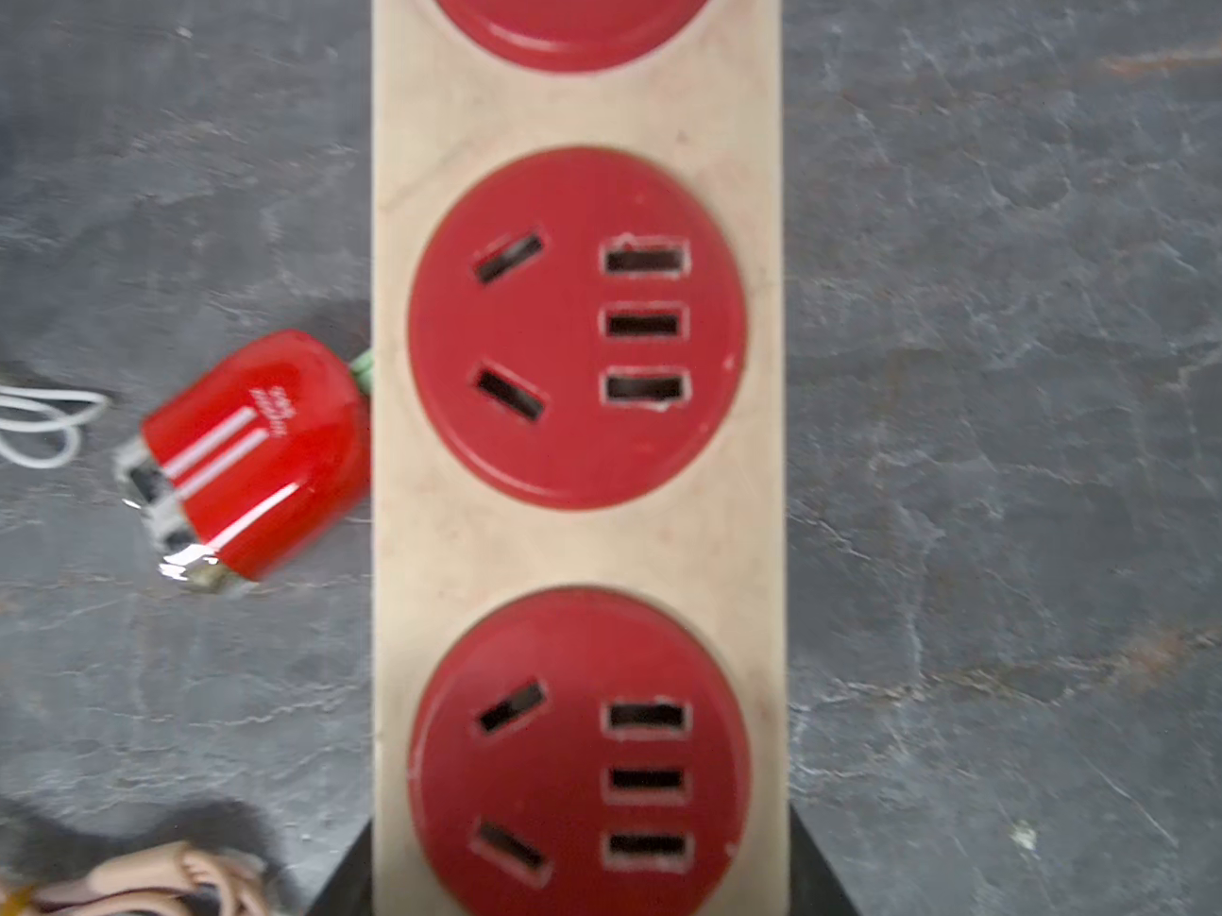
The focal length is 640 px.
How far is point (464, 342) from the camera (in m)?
0.066
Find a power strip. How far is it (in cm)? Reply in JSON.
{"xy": [577, 551], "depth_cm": 6.7}
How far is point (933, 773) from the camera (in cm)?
17.4
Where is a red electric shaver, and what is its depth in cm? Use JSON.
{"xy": [258, 452], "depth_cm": 17.6}
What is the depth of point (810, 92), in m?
0.213
